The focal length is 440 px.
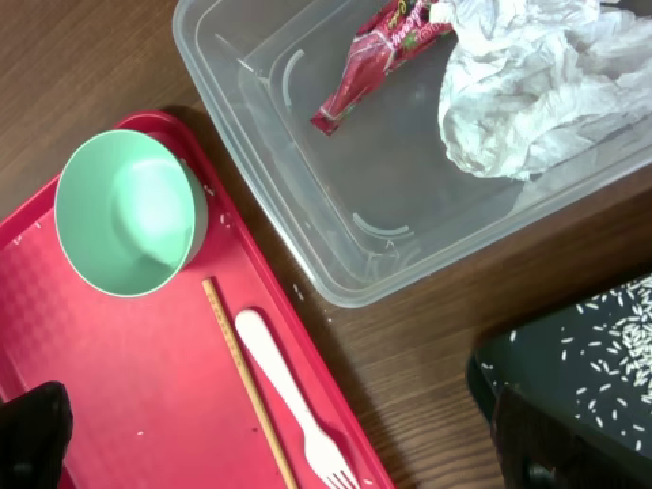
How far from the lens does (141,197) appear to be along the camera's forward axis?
0.346 meters

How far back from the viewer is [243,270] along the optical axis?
0.336 meters

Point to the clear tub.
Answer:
[395,190]

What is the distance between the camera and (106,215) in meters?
0.343

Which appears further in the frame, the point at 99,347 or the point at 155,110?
the point at 99,347

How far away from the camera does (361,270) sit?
12.12 inches

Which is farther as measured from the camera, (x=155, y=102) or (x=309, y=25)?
(x=155, y=102)

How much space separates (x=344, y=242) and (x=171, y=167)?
5.83 inches

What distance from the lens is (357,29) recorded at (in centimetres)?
30.0

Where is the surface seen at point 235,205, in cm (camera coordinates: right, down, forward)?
(-6.9, -3.0, 33.2)

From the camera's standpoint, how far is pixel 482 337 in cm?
30.8

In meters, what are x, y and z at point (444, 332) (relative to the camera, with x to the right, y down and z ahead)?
(0.080, 0.060, 0.312)

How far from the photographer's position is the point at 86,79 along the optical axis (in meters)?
0.351

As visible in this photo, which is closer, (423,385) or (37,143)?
(423,385)

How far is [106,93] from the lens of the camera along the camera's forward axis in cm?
34.9

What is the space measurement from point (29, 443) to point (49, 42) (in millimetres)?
398

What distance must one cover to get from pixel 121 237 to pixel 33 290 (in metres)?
0.119

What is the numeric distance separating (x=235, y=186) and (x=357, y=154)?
0.095m
